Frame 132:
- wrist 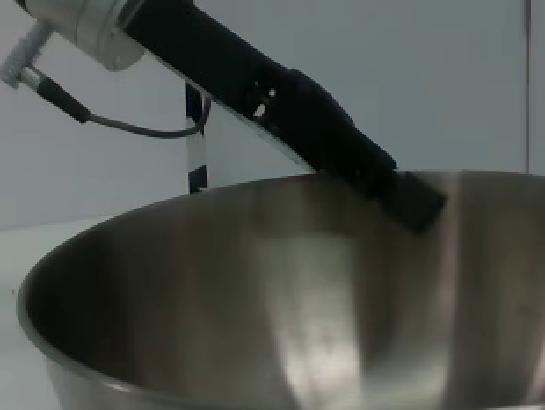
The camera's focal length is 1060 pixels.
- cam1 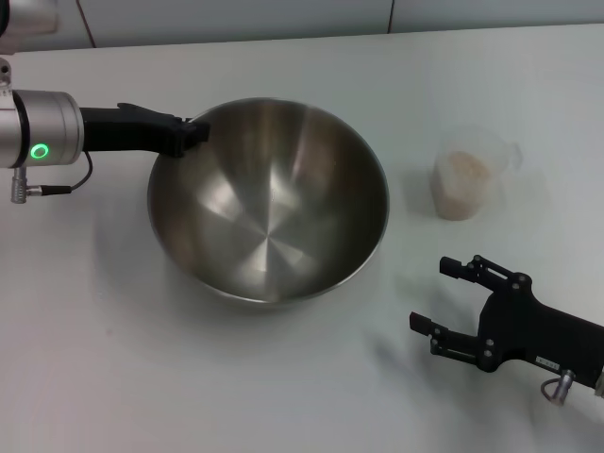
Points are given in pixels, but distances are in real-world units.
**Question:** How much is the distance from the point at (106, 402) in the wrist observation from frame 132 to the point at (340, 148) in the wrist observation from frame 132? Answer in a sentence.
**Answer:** I'd say 8.2 inches.

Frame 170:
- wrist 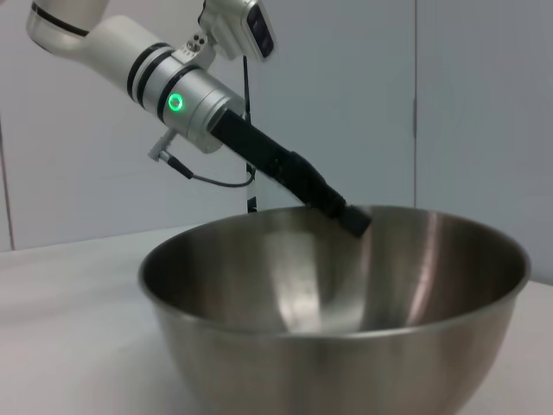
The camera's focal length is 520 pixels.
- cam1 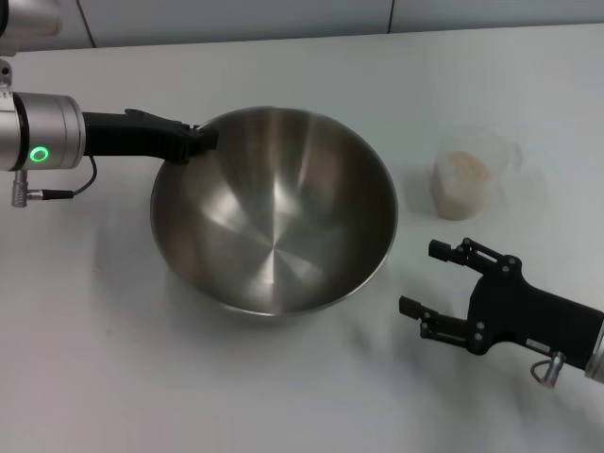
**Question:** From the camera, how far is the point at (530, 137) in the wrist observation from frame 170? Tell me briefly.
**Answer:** 22.6 inches or so.

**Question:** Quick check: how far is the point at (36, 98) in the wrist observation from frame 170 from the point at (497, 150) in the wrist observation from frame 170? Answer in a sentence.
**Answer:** It's about 26.2 inches.

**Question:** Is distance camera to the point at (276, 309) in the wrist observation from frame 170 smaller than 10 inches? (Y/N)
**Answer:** N.

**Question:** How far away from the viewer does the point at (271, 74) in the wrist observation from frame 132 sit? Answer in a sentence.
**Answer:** It's roughly 18.3 inches from the lens.

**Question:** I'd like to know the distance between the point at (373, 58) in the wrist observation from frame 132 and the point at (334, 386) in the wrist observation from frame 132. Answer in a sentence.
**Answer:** My estimate is 16.4 inches.

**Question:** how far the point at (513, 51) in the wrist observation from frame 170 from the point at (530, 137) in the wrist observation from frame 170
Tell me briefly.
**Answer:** Close to 3.7 inches.

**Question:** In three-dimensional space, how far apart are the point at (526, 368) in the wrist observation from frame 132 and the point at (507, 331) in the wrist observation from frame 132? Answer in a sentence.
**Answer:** I'd say 0.7 inches.

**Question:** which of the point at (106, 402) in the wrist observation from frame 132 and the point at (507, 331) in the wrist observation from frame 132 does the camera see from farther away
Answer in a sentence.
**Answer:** That would be the point at (507, 331) in the wrist observation from frame 132.

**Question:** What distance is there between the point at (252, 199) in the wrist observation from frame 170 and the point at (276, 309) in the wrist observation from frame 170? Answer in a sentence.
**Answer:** They're about 24.7 inches apart.

